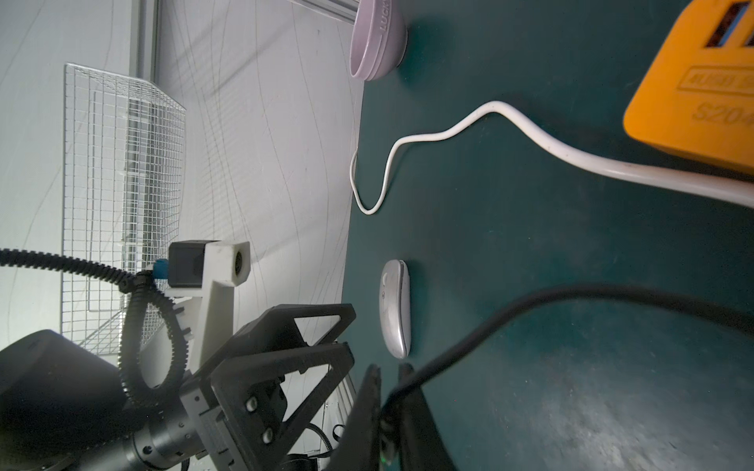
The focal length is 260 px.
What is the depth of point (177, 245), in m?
0.184
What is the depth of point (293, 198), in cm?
59.5
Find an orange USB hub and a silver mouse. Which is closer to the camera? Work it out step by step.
Orange USB hub: pixel (689, 113), depth ≈ 9.6 cm
Silver mouse: pixel (394, 280), depth ≈ 32.2 cm
Compare the depths: 9.6 < 32.2
Answer: orange USB hub
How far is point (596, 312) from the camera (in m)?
0.144
